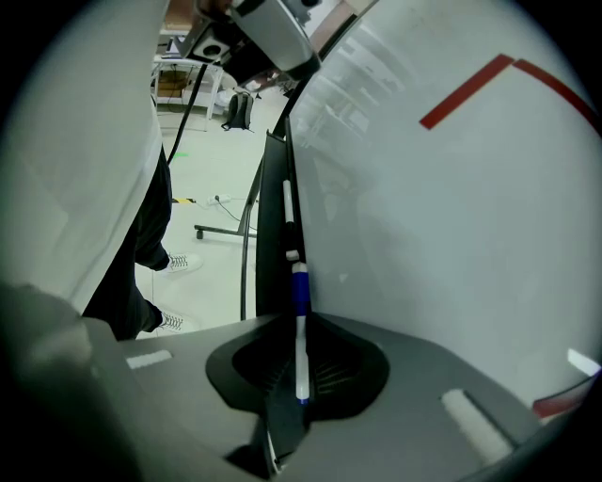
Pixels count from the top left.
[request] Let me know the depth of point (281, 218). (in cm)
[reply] 15.7cm.
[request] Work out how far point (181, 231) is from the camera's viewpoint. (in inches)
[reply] 28.9in.
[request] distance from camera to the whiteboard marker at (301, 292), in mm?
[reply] 111mm.
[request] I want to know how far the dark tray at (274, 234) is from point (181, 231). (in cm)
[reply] 94.0cm.
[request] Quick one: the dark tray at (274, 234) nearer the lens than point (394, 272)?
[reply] No.
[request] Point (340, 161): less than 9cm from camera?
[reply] No.
